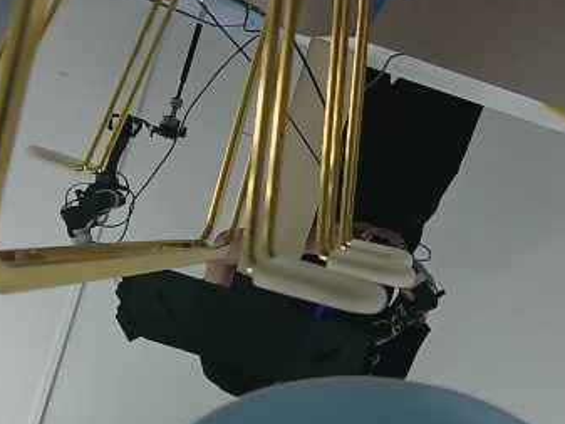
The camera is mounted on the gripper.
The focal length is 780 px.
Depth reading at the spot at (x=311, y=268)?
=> 0.152 meters
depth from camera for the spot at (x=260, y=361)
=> 1.261 meters
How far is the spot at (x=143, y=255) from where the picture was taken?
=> 0.215 meters
